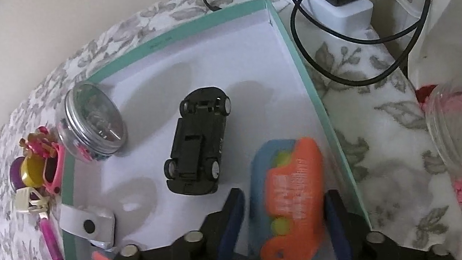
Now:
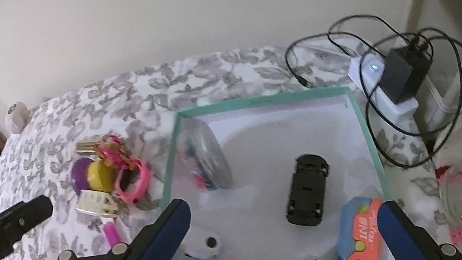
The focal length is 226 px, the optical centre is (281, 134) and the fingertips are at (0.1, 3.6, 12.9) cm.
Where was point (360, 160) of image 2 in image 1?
[286, 87]
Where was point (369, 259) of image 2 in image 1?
[299, 250]
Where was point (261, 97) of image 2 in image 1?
[160, 37]
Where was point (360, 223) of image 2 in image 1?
[276, 186]
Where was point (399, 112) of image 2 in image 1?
[343, 15]
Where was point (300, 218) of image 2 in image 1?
[184, 183]
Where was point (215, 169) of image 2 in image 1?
[88, 135]
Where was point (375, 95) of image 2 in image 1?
[308, 3]
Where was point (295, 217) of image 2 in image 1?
[178, 183]
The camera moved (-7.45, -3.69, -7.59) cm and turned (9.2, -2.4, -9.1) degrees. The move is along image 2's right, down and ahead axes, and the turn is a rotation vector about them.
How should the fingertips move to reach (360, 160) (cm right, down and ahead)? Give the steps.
Match in image 1: (286, 87)
Lens distortion: small
With the camera's turn undone = (286, 87) rotated by (-9.2, 2.4, 9.1) degrees = (300, 126)
Parallax in x = 300 − 360 = -60 px
Pixels from centre = 300 − 281 = 19 px
Depth = (focal length × move right − pixels from centre × move ahead) ÷ parallax = (226 × (-7.45) − 19 × (-7.59)) ÷ (-60) = (-1683.7 − (-144.21)) ÷ (-60) = -1539.49 ÷ (-60) = 25.7 cm
Right of the camera ≈ 9.4 cm
Down from the camera ≈ 3.0 cm
Offset = (right, down, depth) − fingertips = (9.4, 3.0, 25.7) − (0.1, 3.6, 12.9) = (9.3, -0.6, 12.8) cm
Between the fingers? no
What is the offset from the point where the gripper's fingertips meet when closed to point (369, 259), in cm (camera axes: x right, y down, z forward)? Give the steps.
Match in image 1: (299, 250)
Lens distortion: too large to triangulate
Depth ≈ 16.9 cm
Right of the camera ≈ 7.9 cm
Down from the camera ≈ 11.2 cm
Offset = (right, down, depth) − fingertips = (7.9, 11.2, 16.9) − (0.1, 3.6, 12.9) = (7.8, 7.6, 4.0) cm
Between the fingers? no
